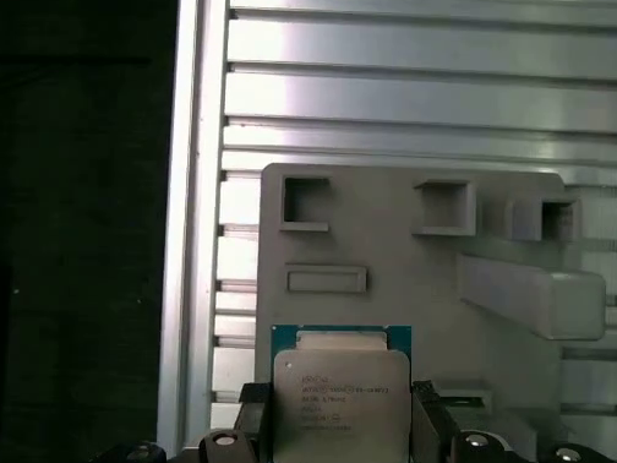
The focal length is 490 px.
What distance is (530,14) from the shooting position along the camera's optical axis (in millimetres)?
351

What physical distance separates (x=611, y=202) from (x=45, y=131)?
122.1 centimetres

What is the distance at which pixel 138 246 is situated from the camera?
46.66 inches

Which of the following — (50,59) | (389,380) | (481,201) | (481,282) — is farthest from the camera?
(50,59)

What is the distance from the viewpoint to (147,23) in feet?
3.860

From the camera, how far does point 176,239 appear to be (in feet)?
1.156

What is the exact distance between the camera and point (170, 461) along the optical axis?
4.38 inches

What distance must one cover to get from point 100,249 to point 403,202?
1017mm

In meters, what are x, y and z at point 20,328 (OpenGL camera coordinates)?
(-0.701, -0.236, -1.186)

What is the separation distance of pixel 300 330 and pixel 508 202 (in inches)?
9.31

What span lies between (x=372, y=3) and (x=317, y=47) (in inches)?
2.07

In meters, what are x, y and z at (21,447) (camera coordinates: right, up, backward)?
(-0.693, -0.521, -1.185)

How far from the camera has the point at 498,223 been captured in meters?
0.347

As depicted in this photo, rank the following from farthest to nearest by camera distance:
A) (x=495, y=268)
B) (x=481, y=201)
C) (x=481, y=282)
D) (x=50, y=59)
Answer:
(x=50, y=59) → (x=481, y=201) → (x=481, y=282) → (x=495, y=268)

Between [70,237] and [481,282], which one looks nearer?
[481,282]

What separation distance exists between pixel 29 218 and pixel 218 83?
1040mm

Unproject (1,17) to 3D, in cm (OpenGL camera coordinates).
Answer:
(-75.9, 52.9, -117.3)

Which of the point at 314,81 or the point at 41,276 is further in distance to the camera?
the point at 41,276

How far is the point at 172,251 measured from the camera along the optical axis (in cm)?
35.3

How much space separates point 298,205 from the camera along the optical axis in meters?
0.347

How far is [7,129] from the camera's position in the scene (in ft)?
3.876

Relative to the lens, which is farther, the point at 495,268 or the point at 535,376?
the point at 535,376

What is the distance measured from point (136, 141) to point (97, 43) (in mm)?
262
